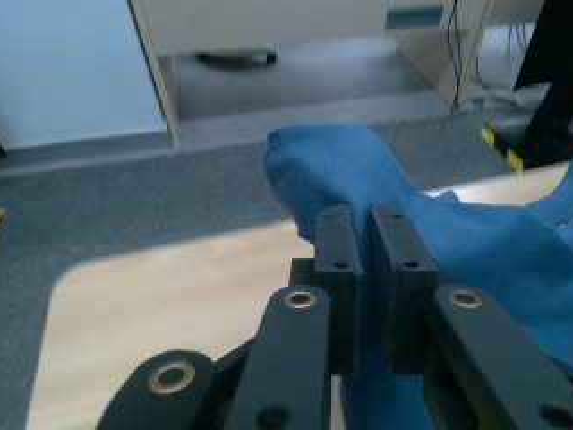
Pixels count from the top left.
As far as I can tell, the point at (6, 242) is 46 in from the camera.
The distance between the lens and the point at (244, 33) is 49 in.
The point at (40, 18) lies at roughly 43 in from the camera.
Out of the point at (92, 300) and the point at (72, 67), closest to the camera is the point at (92, 300).
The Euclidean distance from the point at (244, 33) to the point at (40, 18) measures 21 in.
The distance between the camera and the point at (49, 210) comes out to 49 in.
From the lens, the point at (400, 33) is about 53 in away.
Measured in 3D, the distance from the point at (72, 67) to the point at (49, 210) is 17 in.
